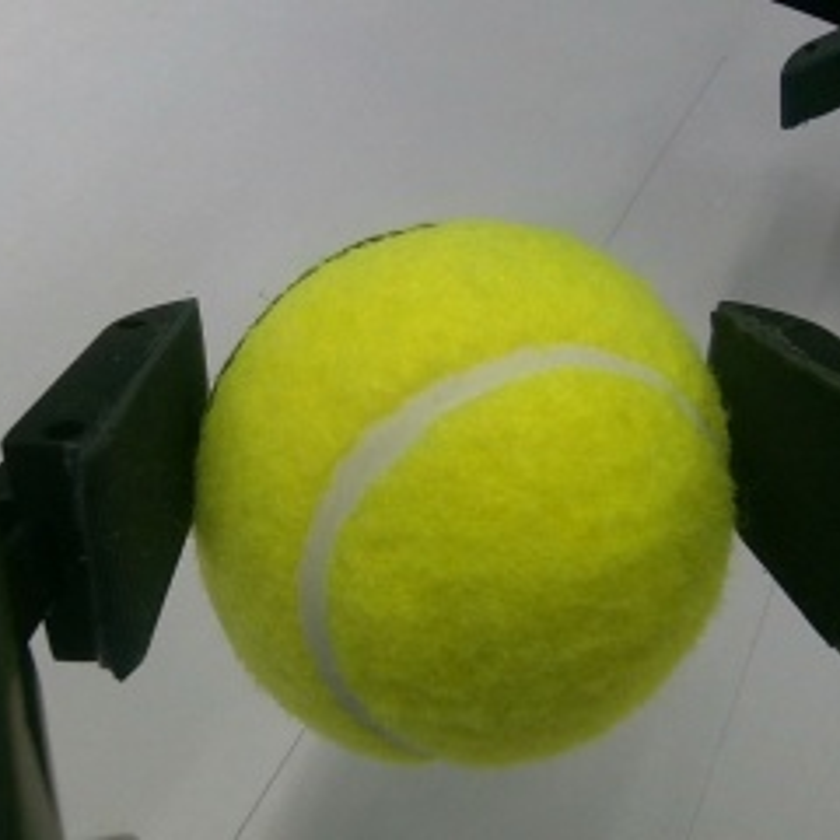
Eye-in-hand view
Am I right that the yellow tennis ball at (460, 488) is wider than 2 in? Yes.
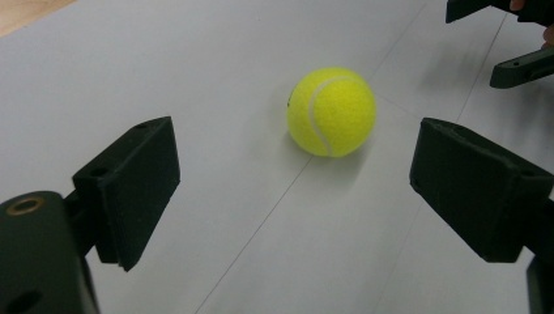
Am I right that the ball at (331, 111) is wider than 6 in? No.
